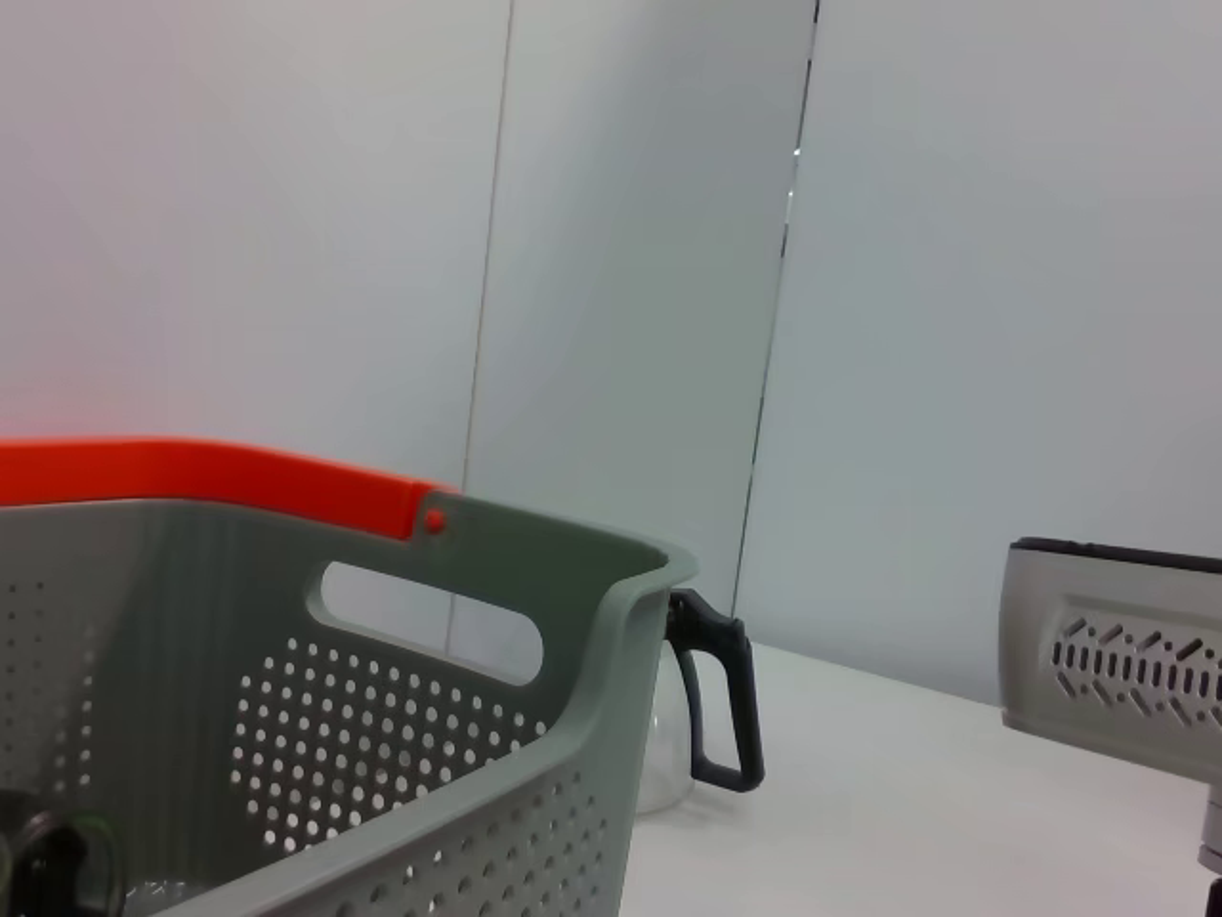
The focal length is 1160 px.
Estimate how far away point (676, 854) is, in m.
0.58
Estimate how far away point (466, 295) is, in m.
0.65
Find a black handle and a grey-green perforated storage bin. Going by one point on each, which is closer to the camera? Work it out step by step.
Black handle: pixel (697, 629), depth ≈ 61.4 cm
Grey-green perforated storage bin: pixel (281, 759), depth ≈ 46.5 cm
Depths: 46.5 < 61.4
Answer: grey-green perforated storage bin
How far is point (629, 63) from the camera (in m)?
0.74
